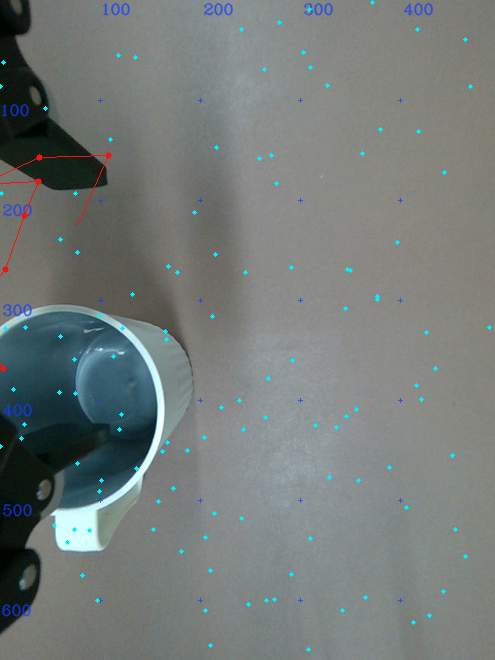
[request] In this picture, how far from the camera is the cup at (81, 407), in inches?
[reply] 9.3
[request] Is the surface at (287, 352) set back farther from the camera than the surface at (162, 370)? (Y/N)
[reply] Y.
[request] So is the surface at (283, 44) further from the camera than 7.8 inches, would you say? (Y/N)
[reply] Y.
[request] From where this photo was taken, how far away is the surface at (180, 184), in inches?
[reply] 9.9
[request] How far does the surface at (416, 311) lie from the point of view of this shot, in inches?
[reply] 9.7
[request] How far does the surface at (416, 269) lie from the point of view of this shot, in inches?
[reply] 9.7
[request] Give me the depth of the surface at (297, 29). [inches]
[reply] 10.0
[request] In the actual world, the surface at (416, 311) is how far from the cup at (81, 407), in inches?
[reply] 8.3
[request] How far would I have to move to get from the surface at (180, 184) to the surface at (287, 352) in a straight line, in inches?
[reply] 4.9
